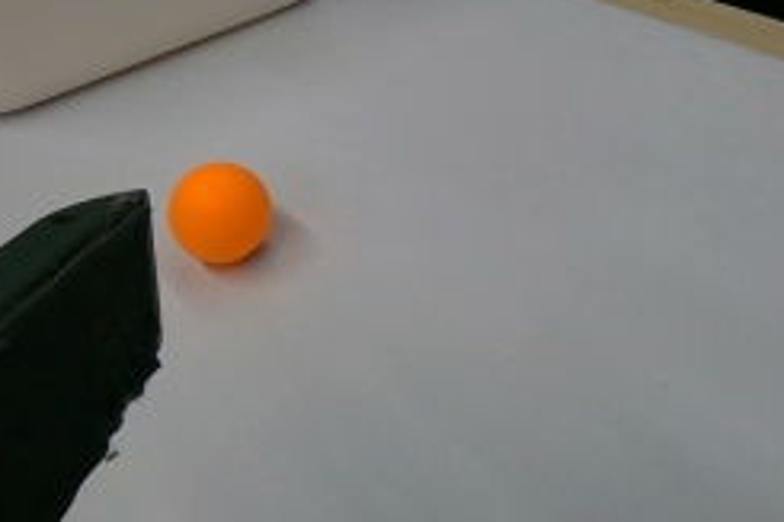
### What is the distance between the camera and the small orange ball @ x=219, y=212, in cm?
about 26.3 centimetres

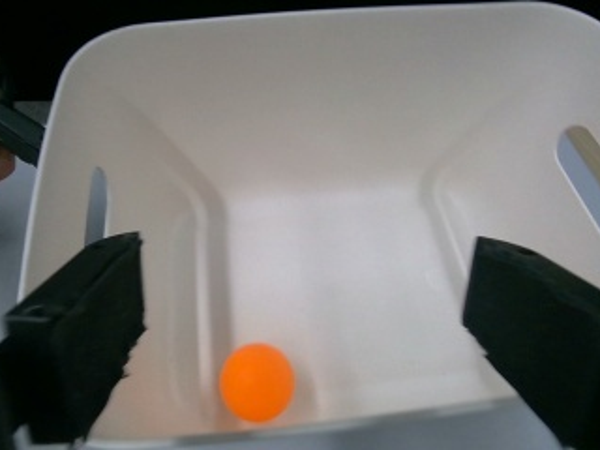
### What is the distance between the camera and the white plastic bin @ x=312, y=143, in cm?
about 28.3 centimetres

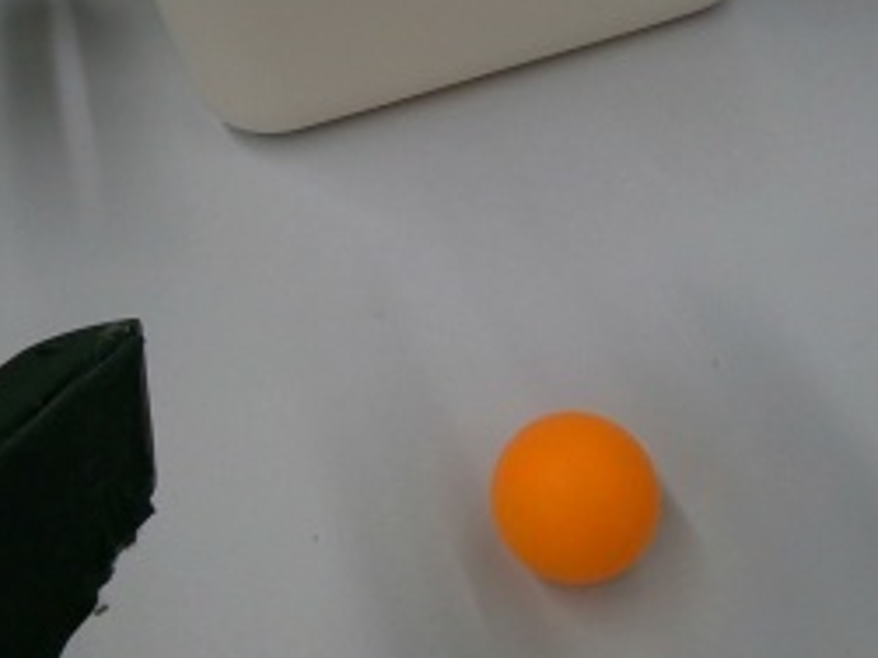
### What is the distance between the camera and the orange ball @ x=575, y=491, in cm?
about 16.8 centimetres

